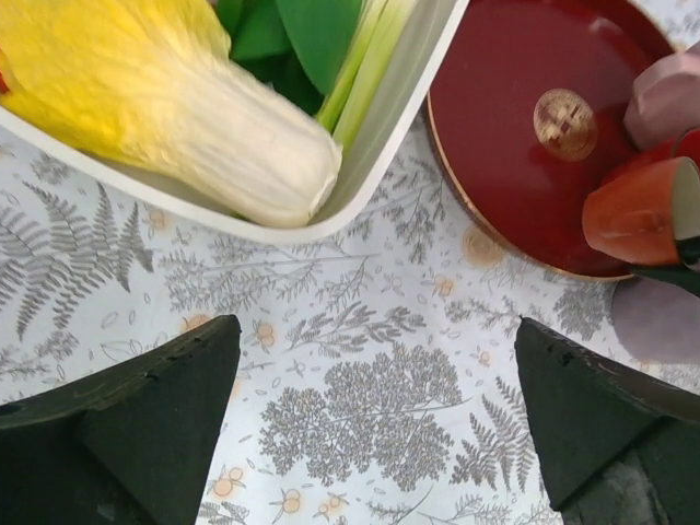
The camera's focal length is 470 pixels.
Looking through the camera, the spot at pixel (220, 275) is about 13.4 in away.
In this image, the depth of the spot at pixel (541, 428) is roughly 4.7 in.
The camera is separated from the spot at pixel (113, 371) by 3.9 in.
Looking through the camera, the spot at pixel (697, 399) is about 3.2 in away.
